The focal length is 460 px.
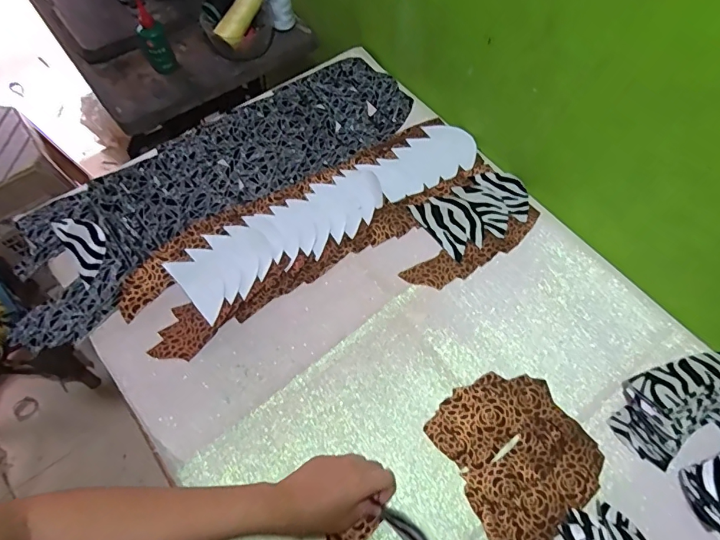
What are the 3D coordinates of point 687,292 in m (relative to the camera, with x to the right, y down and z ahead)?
(0.408, 0.028, 0.556)

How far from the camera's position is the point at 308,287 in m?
0.62

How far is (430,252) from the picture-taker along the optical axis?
25.10 inches

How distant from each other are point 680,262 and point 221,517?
22.51 inches

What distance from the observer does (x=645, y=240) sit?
1.880ft

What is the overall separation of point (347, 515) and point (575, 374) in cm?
32.3

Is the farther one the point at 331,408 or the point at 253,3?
the point at 253,3

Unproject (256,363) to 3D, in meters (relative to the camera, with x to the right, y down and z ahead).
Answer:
(-0.128, 0.116, 0.573)

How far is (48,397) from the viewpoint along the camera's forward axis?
131.3cm

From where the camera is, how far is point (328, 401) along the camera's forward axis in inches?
21.56

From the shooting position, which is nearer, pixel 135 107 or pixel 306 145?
pixel 306 145

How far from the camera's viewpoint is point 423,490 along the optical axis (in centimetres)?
50.1

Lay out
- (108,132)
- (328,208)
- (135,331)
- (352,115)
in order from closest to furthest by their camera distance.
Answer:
(135,331) → (328,208) → (352,115) → (108,132)

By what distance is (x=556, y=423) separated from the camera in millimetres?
519

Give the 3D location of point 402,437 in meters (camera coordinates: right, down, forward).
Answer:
(0.049, 0.193, 0.528)

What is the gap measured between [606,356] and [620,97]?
31.2cm

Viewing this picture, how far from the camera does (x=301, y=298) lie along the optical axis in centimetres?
61.5

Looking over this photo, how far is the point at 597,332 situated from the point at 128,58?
901 mm

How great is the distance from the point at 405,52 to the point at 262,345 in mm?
532

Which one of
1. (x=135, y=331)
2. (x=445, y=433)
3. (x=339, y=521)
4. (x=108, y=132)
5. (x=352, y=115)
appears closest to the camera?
(x=339, y=521)

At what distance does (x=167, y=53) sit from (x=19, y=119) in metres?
0.80

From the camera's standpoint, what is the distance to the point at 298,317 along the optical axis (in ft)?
1.97

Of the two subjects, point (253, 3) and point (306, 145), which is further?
point (253, 3)
